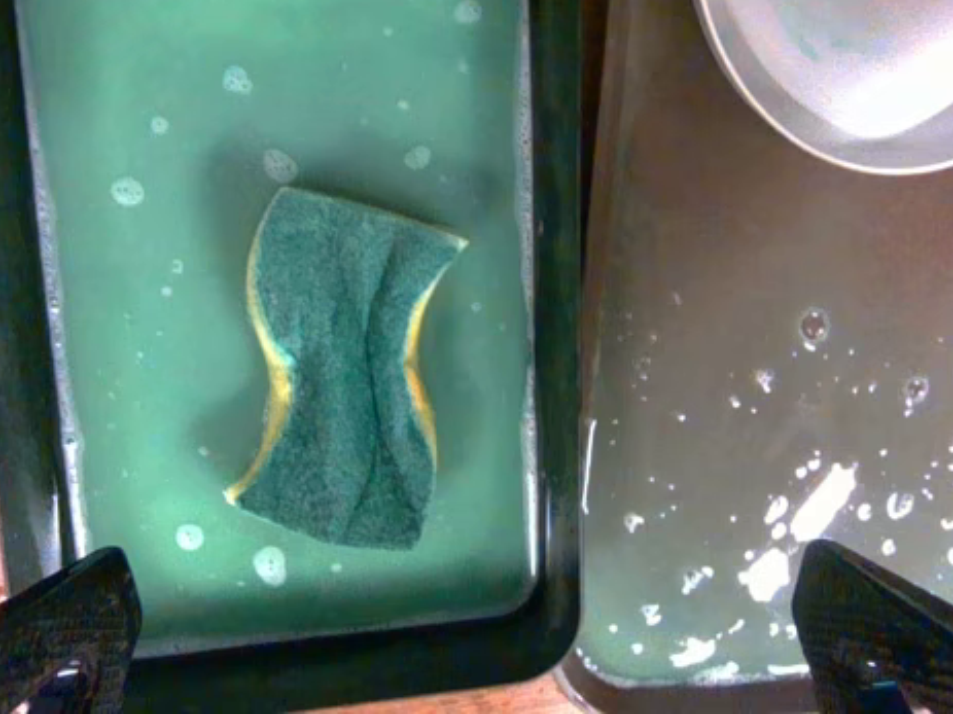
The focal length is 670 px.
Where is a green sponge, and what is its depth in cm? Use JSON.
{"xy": [348, 262], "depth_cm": 23.6}
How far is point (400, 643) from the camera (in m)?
0.266
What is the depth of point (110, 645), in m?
0.088
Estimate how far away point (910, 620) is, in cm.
7.1
